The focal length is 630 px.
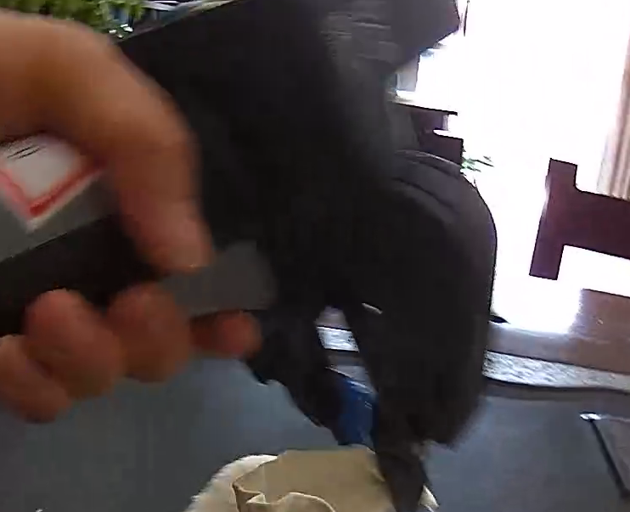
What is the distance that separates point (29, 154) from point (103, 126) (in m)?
0.017

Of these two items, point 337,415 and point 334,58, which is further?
point 337,415

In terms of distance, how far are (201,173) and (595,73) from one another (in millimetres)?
3818

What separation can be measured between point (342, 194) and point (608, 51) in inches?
151.50

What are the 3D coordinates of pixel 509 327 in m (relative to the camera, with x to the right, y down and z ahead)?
(0.180, 0.061, 0.563)

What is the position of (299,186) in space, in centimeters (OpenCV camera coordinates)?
(-0.3, -1.5, 13.6)

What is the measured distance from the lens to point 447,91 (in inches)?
135.95

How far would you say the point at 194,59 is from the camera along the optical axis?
0.429ft

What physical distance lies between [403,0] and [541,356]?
43.5 centimetres

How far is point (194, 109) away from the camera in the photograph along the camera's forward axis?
133mm

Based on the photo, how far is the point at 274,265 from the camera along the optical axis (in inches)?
5.85

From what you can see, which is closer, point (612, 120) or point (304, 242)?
point (304, 242)

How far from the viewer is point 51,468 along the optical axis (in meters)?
0.312

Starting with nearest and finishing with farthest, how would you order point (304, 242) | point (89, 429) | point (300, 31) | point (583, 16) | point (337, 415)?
point (300, 31) → point (304, 242) → point (337, 415) → point (89, 429) → point (583, 16)

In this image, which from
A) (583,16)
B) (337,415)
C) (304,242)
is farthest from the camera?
(583,16)

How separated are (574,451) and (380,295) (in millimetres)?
307

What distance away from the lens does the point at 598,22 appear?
129.99 inches

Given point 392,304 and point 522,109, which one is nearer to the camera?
point 392,304

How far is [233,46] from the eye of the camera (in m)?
0.126

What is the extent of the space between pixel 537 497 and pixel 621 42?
3.722 m

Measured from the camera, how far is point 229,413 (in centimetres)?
38.6

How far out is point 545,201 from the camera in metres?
1.147

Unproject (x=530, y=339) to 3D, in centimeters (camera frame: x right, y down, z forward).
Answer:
(19.6, 7.0, 54.7)
